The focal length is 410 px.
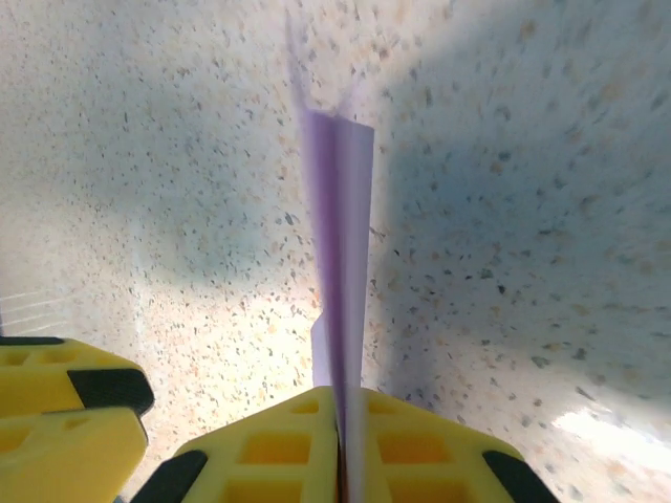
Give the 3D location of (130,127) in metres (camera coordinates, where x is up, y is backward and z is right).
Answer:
(0.071, -0.226, -0.115)

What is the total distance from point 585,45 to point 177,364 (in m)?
0.234

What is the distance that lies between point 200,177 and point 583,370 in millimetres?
167

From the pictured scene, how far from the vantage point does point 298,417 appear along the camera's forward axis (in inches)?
2.91

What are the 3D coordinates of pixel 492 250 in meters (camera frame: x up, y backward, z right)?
(0.001, -0.112, 0.042)

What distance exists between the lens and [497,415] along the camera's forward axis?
4.65 inches

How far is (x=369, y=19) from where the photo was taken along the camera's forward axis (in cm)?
12.3

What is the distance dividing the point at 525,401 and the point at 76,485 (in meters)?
0.116

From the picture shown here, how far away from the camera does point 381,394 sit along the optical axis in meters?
0.083

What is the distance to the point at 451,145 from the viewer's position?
114mm

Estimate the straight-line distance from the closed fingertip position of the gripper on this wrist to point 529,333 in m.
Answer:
0.054

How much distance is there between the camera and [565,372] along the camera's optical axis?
0.343 ft

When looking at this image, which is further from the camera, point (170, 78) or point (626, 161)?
point (170, 78)

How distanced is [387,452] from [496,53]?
9.6 cm

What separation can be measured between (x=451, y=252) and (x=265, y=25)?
108 mm

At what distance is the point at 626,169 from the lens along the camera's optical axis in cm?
9.0

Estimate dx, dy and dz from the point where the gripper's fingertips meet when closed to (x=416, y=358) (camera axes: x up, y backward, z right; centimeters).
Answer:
(0.1, -3.9, 2.4)

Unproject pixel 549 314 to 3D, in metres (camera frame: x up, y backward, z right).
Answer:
(-0.015, -0.105, 0.055)

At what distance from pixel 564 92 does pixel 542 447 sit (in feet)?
0.303

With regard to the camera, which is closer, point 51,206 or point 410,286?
point 410,286

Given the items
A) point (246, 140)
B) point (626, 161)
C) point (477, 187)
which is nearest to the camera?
point (626, 161)

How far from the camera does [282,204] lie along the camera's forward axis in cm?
16.0

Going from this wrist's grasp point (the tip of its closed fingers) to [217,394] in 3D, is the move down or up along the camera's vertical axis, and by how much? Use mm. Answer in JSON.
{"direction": "down", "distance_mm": 38}

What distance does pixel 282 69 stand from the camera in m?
0.149

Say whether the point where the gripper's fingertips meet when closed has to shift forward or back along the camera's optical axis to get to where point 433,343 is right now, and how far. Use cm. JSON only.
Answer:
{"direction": "forward", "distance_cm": 3.5}

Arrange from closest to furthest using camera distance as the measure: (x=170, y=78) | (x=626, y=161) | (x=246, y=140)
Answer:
(x=626, y=161) < (x=246, y=140) < (x=170, y=78)

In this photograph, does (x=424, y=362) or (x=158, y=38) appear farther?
(x=158, y=38)
